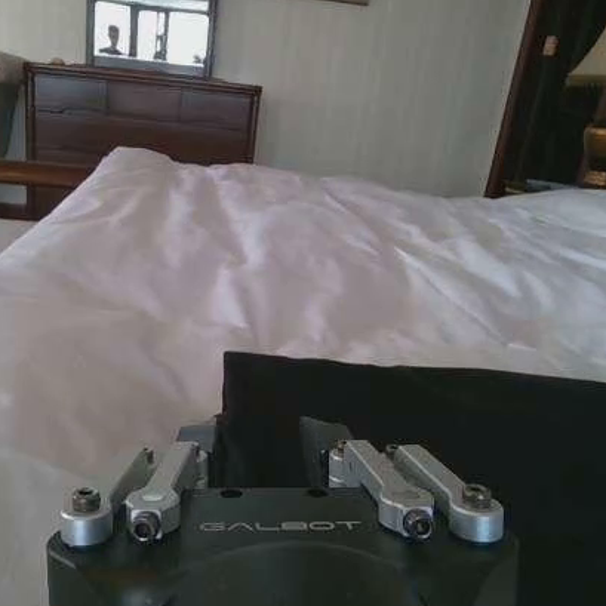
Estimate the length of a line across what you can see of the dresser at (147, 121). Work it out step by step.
True span ≈ 112.3 cm
Endpoints: (28, 111), (255, 131)
Span in pixels = √((255 - 28)² + (131 - 111)²) = 228 px
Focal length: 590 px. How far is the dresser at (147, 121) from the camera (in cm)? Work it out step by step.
Distance = focal length × true span / span in pixels = 590 × 112.3 / 228 = 290.6 cm
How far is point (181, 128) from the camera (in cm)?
293.6
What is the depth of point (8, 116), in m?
3.07
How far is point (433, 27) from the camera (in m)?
3.34
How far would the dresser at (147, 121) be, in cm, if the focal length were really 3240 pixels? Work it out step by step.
Distance = focal length × true span / span in pixels = 3240 × 112.3 / 228 = 1595.8 cm
